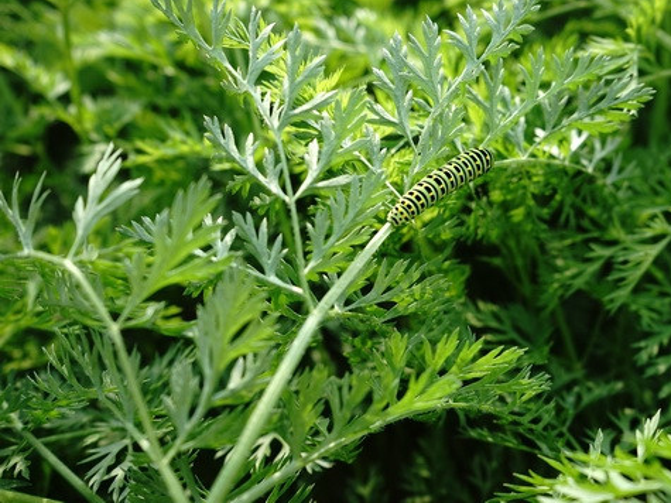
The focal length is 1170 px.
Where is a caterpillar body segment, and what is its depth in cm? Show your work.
Pixel: (441, 184)
Endpoints: (386, 219), (490, 150)
Apparent size = √((490 - 386)² + (219 - 150)²) = 125 px
Physical size ≈ 3.8 cm
Distance from the camera = focal length × physical size / apparent size = 1170 × 3.8 / 125 = 35.6 cm
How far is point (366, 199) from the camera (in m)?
0.338
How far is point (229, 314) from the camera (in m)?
0.300
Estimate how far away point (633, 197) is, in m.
0.439
